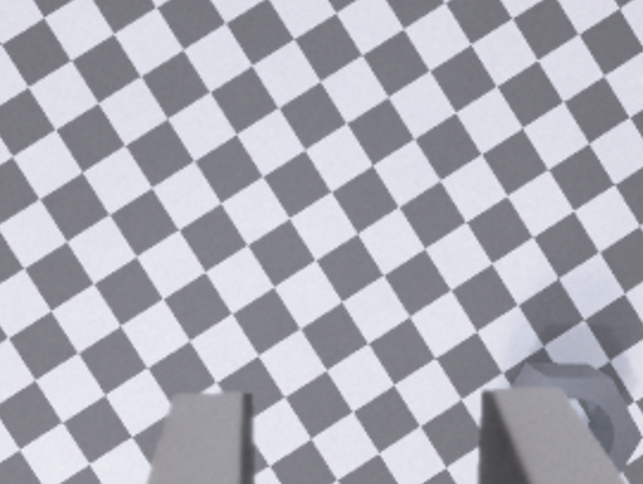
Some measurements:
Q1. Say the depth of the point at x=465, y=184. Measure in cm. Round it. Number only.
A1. 33

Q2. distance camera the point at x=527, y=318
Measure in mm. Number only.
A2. 343

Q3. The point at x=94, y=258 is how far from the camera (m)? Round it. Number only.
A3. 0.32

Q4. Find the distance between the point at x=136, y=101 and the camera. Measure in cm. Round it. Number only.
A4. 32

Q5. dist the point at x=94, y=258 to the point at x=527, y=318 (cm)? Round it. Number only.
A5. 15

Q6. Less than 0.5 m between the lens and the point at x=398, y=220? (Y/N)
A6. Y

